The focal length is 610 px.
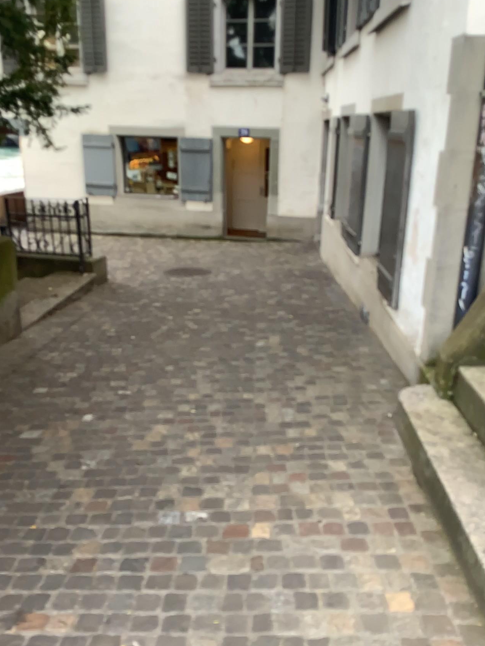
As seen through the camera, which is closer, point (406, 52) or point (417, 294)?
point (417, 294)

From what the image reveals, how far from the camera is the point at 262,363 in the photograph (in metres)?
4.71

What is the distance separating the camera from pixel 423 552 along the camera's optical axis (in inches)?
94.2

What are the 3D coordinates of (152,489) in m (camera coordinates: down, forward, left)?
(0.79, 2.92, 0.43)

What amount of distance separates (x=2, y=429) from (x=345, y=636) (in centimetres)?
244

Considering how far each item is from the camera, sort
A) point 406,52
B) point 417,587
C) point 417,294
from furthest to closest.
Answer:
point 406,52 → point 417,294 → point 417,587

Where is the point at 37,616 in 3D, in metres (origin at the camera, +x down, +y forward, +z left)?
(1.00, 2.11, 0.70)

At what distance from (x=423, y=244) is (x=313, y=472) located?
1.79 meters

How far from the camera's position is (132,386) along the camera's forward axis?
14.2 ft

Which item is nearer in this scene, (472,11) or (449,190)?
(472,11)

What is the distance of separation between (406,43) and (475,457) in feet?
11.1

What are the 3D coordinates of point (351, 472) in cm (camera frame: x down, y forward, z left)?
(74, 301, -54)

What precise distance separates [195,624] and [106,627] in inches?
11.7

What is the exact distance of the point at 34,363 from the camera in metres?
4.87

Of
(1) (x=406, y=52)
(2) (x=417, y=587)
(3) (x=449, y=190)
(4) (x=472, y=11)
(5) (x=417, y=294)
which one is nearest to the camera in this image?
(2) (x=417, y=587)

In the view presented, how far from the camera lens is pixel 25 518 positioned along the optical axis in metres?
2.70

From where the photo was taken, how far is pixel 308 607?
6.97 feet

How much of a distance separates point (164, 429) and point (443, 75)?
265cm

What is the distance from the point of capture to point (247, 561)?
2379mm

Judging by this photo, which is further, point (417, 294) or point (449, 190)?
point (417, 294)

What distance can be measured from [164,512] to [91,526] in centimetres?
31

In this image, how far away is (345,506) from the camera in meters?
2.72

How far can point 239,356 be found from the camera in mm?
4865
